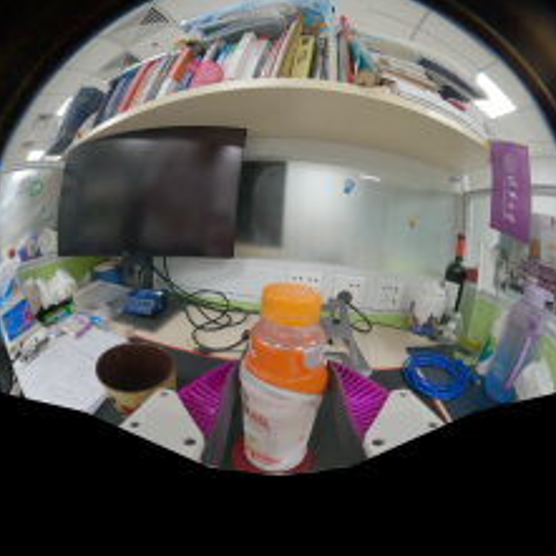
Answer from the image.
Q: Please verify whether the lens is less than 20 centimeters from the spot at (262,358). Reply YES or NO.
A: YES
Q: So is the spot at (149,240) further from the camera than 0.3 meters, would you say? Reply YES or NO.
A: YES
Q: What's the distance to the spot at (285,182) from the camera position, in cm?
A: ~51.7 centimeters
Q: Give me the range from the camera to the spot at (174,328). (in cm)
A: ~45.6 centimeters
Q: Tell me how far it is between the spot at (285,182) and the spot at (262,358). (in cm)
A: ~48.7 centimeters
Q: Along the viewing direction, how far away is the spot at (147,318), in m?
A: ~0.450 meters
